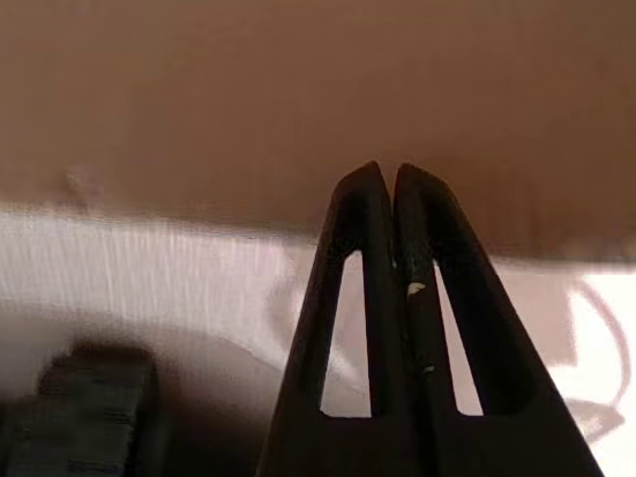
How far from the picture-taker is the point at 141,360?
407 mm

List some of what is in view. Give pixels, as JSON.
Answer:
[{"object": "box wall", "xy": [279, 27]}]

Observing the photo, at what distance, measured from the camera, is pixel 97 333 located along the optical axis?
0.406 meters

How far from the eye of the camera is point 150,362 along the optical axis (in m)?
0.406

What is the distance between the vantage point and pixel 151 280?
1.200 feet

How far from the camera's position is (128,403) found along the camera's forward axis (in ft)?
1.220

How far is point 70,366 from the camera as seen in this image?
0.391 meters

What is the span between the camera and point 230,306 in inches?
14.59

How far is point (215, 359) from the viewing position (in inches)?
16.08
